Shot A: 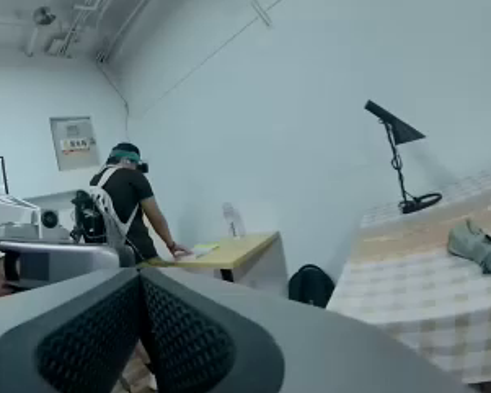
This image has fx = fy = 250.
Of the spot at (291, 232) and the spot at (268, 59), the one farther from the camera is the spot at (291, 232).
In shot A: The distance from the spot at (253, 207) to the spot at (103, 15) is 2.39 m.
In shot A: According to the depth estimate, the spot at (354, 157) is 1.53 m from the camera.
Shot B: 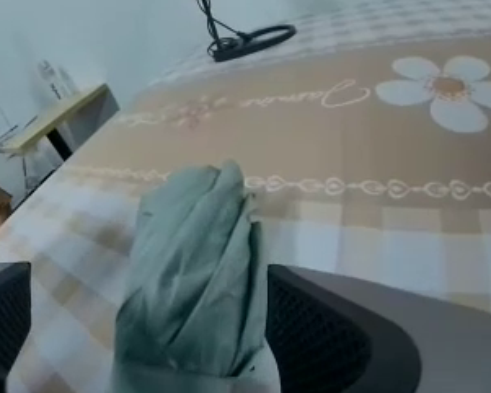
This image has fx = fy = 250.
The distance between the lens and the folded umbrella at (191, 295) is 0.12 m.
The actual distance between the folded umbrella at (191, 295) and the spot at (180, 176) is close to 0.09 m.
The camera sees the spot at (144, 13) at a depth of 0.75 m.
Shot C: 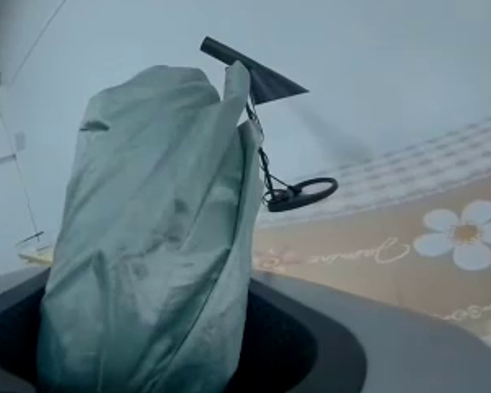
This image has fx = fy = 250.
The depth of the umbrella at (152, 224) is 0.08 m.
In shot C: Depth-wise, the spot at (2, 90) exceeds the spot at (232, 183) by 1.25 m.
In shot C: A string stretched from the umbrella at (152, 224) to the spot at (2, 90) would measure 2.67 m.
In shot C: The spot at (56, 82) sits 1.17 m from the camera.
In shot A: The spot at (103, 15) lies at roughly 1.78 m from the camera.
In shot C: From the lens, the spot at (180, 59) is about 0.95 m away.
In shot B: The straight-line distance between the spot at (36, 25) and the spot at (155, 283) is 1.59 m.
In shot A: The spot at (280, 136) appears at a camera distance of 1.73 m.
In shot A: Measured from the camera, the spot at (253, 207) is 1.96 m away.
